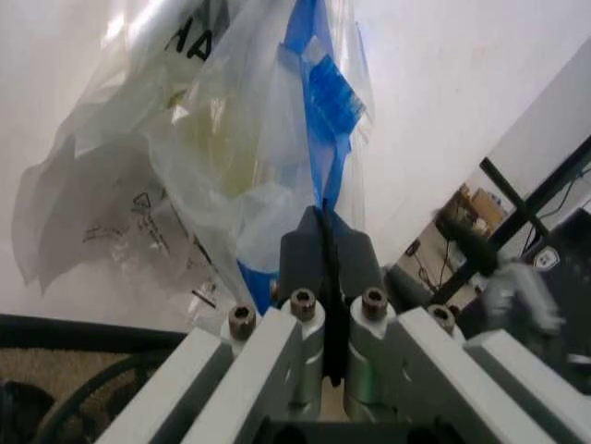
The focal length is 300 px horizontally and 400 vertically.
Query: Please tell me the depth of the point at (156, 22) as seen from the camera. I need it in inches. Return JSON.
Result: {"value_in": 8.0}
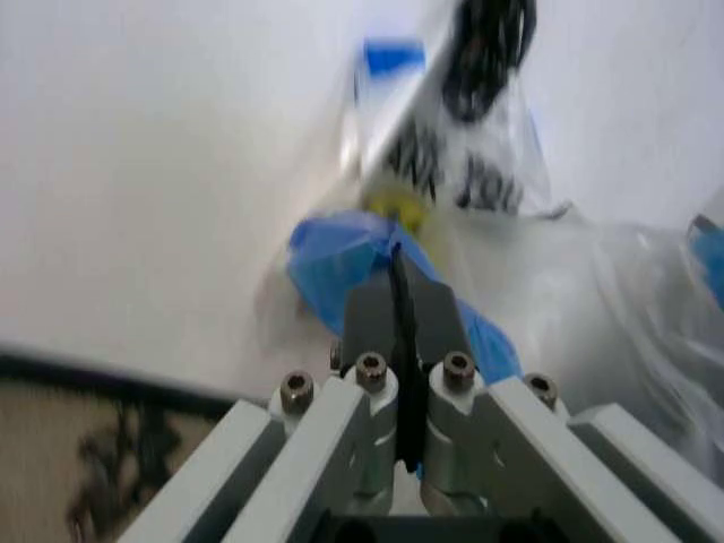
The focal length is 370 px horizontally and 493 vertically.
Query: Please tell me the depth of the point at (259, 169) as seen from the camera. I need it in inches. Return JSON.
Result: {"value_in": 17.2}
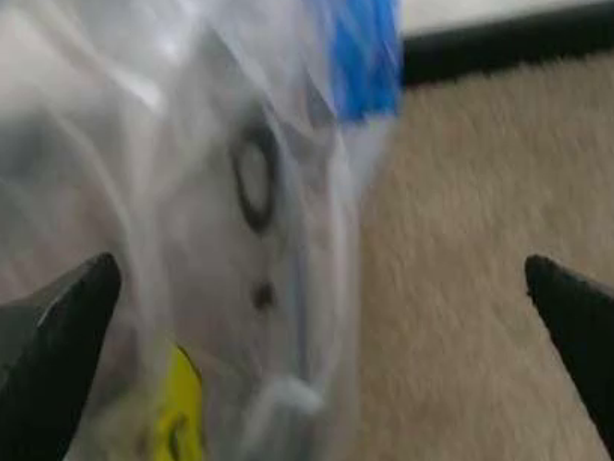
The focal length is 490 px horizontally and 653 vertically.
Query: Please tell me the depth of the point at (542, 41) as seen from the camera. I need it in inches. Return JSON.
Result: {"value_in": 18.7}
